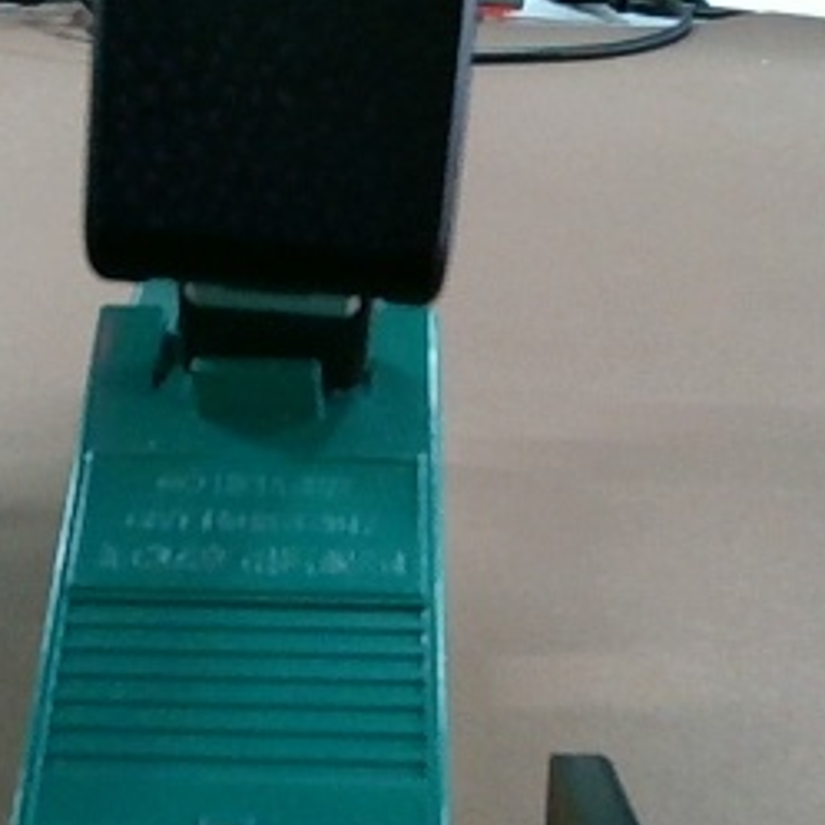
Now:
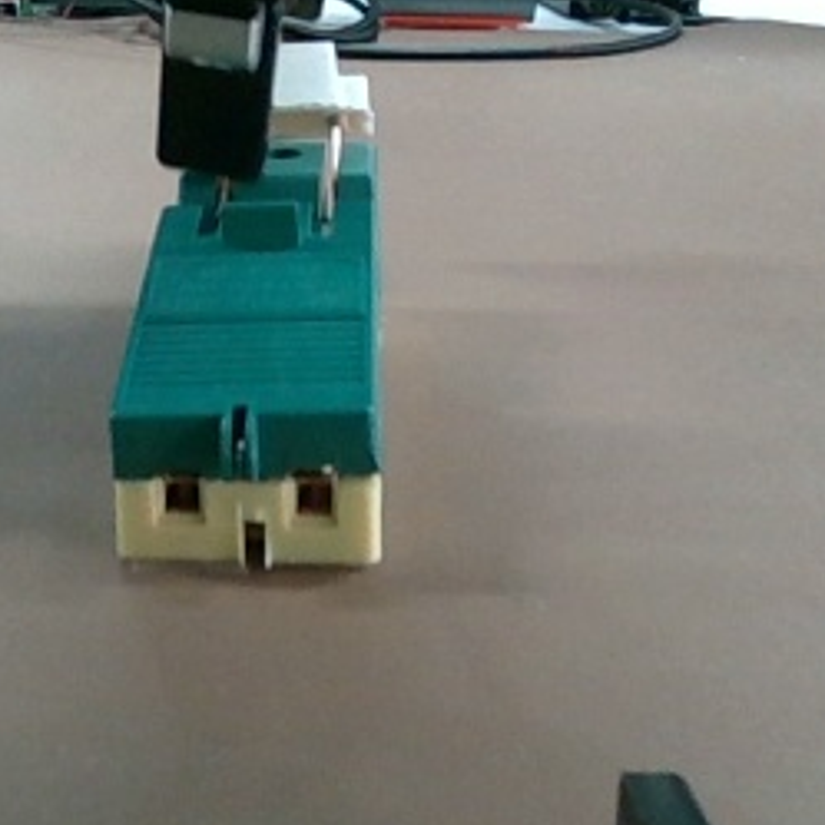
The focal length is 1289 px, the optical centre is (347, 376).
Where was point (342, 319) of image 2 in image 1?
[389, 609]
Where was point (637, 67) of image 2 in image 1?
[650, 74]
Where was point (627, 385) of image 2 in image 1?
[735, 602]
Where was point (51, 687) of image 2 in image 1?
out of view
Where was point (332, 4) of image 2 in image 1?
out of view
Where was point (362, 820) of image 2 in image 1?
out of view
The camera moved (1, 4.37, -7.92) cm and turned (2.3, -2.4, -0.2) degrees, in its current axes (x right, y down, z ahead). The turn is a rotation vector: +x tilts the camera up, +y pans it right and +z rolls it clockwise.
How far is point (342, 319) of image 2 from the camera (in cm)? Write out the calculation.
In image 1: (389, 609)
Lens distortion: small
Corrected for the turn = (389, 609) rotated by (-2.3, 2.4, 0.2) degrees = (443, 664)
Shift in y = 664 - 319 = 345 px
Pixels from centre = 664 - 376 = 288 px
Depth = (focal length * move down - pixels from centre * move ahead) / shift = (1289 * 4.37 - 288 * (-7.92)) / 345 = (5632.93 - (-2280.96)) / 345 = 7913.89 / 345 = 22.9 cm
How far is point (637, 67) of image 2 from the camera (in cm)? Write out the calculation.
In image 1: (650, 74)
Lens distortion: small
Corrected for the turn = (650, 74) rotated by (-2.3, 2.4, 0.2) degrees = (706, 126)
Shift in x = 706 - 637 = 69 px
Pixels from centre = 706 - 347 = 359 px
Depth = (focal length * move right - pixels from centre * move ahead) / shift = (1289 * 1 - 359 * (-7.92)) / 69 = (1289 - (-2843.28)) / 69 = 4132.28 / 69 = 59.9 cm
